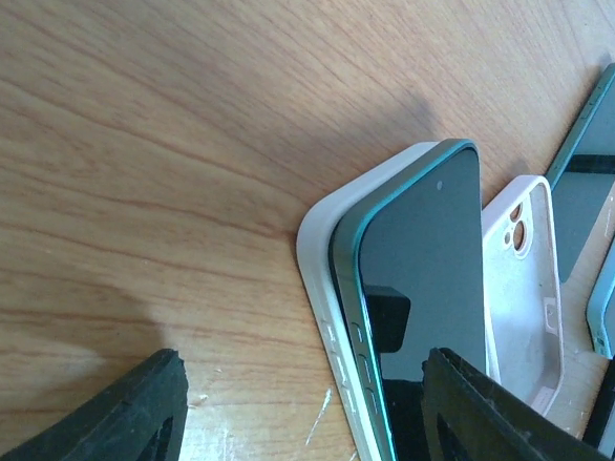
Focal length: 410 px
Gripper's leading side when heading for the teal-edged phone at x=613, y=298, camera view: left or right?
right

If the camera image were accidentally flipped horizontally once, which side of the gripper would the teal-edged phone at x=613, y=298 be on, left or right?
left

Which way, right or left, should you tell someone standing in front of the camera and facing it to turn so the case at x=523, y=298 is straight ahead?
left

